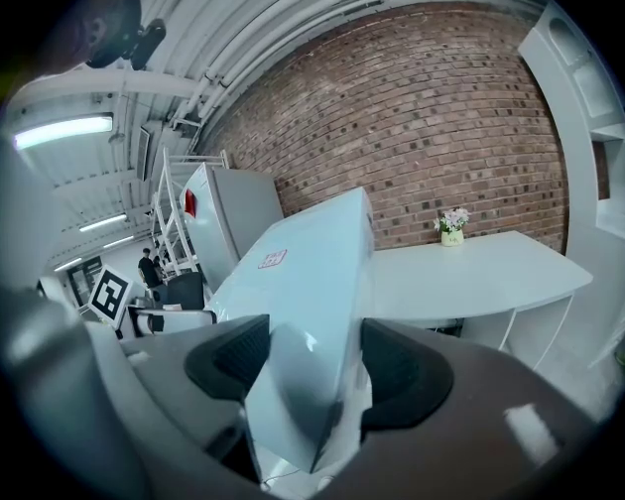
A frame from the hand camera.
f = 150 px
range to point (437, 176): 0.634m
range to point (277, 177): 1.134m
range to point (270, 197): 1.039m
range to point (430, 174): 0.649m
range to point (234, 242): 0.760m
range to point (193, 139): 1.318m
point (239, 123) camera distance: 1.137m
